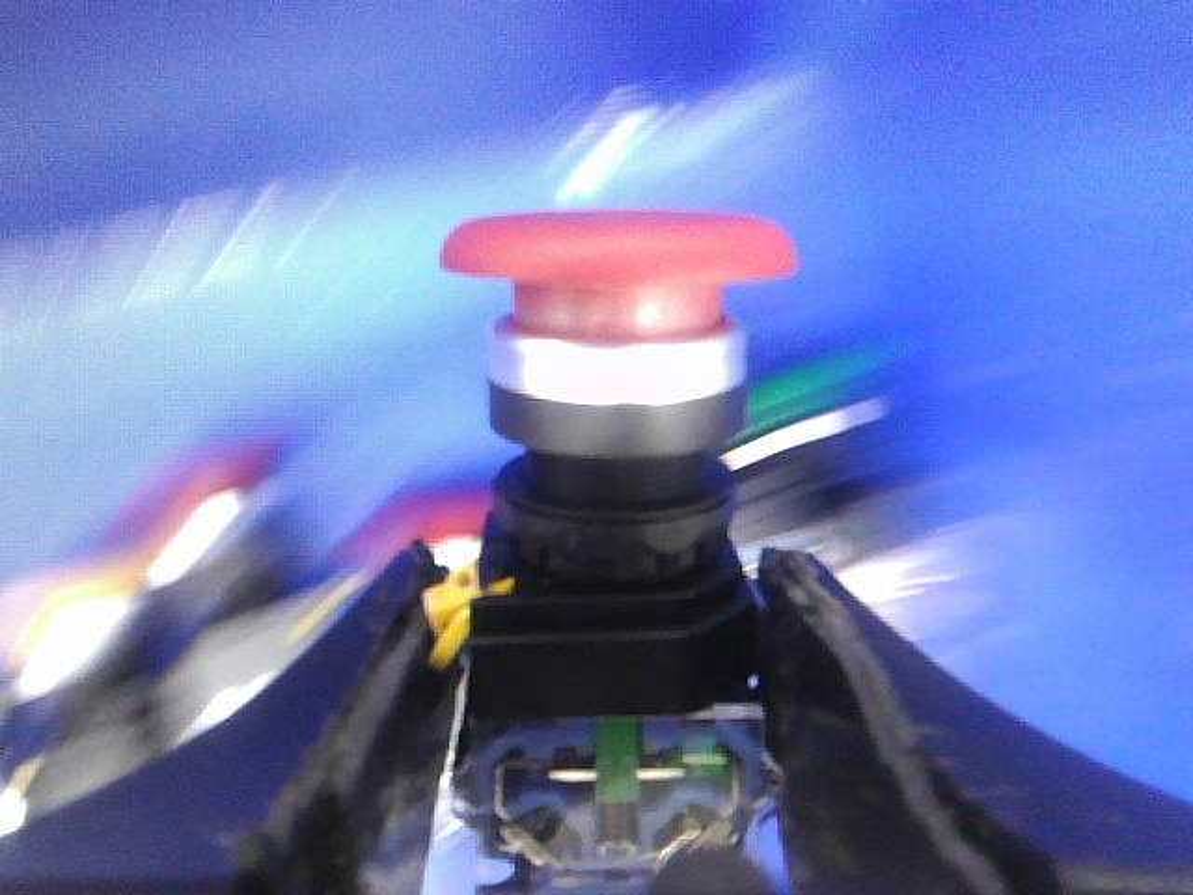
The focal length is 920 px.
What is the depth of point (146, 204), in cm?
23.8
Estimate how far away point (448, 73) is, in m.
0.25
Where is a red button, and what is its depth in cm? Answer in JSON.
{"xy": [619, 252], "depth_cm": 9.8}
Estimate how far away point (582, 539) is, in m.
0.10
